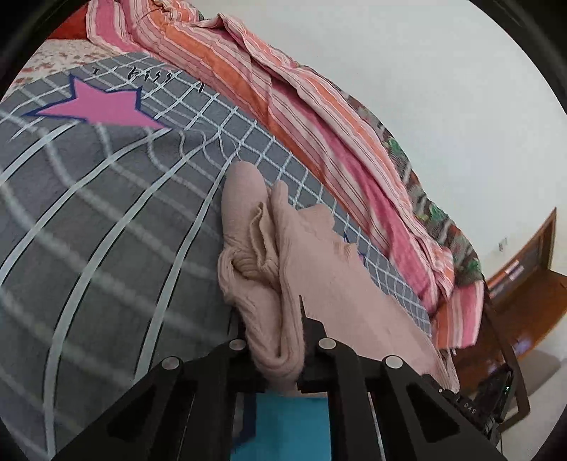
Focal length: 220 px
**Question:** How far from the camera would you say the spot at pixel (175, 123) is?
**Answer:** 21.7 cm.

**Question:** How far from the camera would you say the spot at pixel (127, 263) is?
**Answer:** 9.2 cm.

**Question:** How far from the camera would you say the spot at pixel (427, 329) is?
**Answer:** 50.3 cm.

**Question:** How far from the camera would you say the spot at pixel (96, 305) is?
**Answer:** 7.0 cm.

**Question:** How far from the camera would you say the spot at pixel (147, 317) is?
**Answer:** 8.7 cm.

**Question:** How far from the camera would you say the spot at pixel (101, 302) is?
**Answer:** 7.2 cm.

